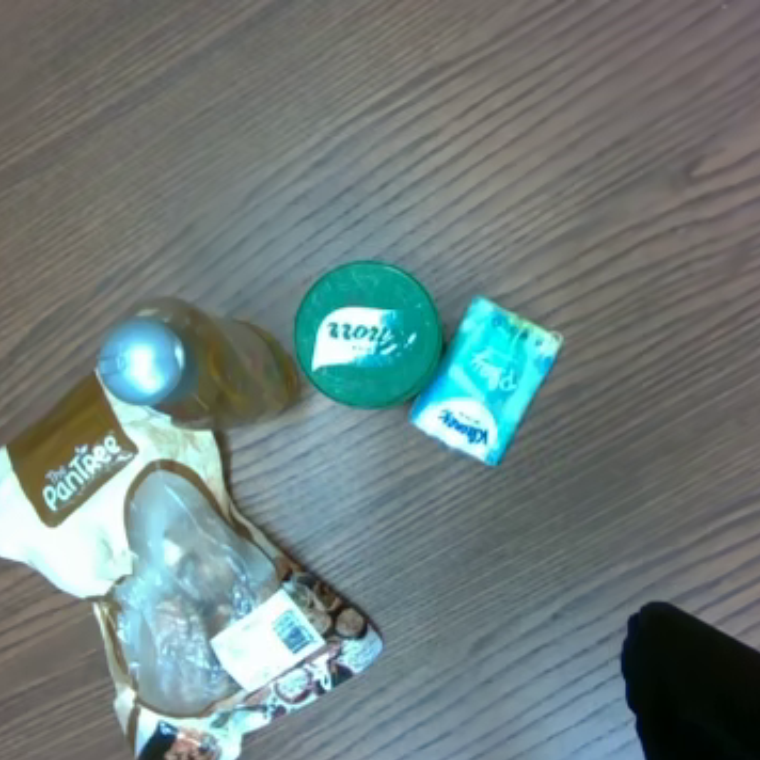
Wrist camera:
Q: Of the green-lidded jar and the teal wipes packet, which lies nearer to the camera? Answer in a sentence.
A: In the depth comparison of the green-lidded jar and the teal wipes packet, the closer one is the green-lidded jar.
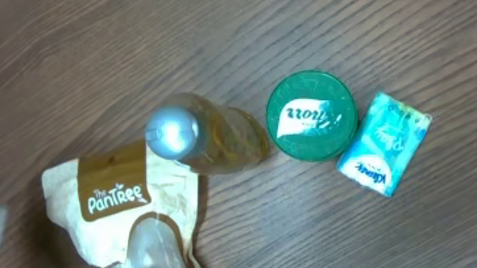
Q: Of the green-lidded jar and the teal wipes packet, which lies nearer to the camera? Answer in a sentence.
A: In the depth comparison of the green-lidded jar and the teal wipes packet, the closer one is the green-lidded jar.
